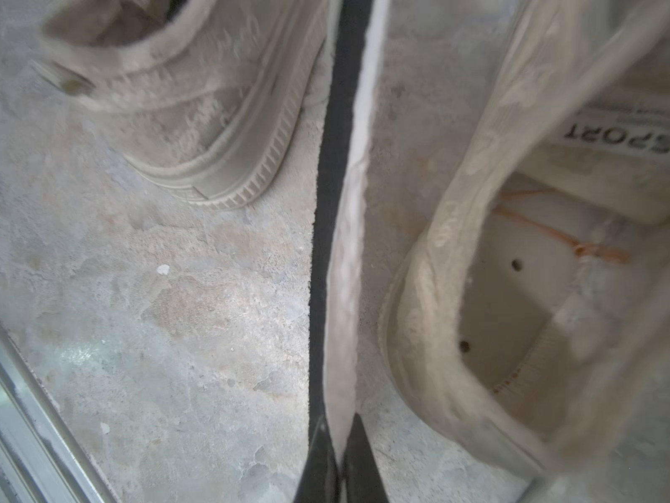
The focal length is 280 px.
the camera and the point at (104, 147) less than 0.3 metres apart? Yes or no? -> Yes.
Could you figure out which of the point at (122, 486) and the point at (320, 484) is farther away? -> The point at (122, 486).
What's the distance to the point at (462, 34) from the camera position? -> 0.159 metres.
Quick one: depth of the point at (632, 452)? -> 0.125 metres.
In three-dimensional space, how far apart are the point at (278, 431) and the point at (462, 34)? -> 0.233 metres.
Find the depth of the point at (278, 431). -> 0.161 metres.
